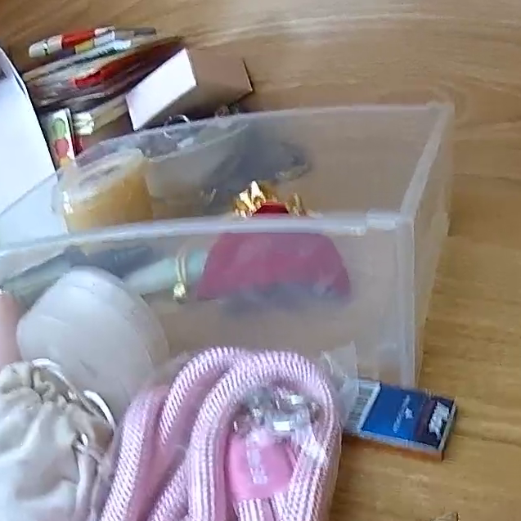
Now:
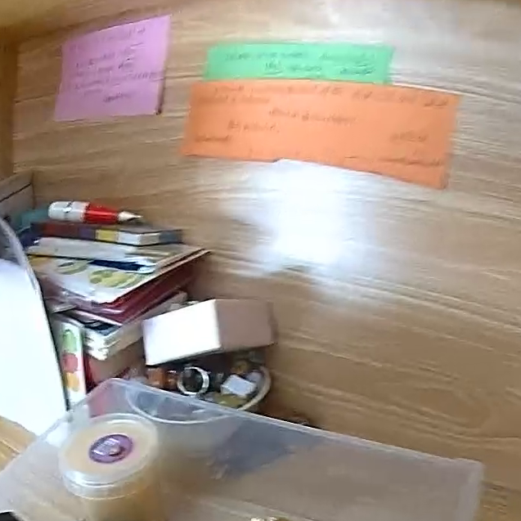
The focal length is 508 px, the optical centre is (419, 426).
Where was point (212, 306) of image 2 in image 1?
[186, 54]
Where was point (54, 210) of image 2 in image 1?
[33, 50]
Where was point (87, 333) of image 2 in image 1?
[75, 116]
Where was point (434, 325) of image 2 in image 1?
[397, 31]
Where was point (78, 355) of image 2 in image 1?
[67, 138]
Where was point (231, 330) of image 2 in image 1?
[207, 72]
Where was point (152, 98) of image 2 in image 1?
out of view
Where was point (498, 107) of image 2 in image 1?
out of view
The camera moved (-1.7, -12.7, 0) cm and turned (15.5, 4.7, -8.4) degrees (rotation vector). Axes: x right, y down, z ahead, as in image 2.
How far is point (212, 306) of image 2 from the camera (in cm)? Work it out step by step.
In image 1: (186, 54)
Lens distortion: too large to triangulate
Estimated depth ≈ 30.1 cm
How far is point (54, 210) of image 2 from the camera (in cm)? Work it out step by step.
In image 1: (33, 50)
Lens distortion: too large to triangulate
Estimated depth ≈ 31.0 cm
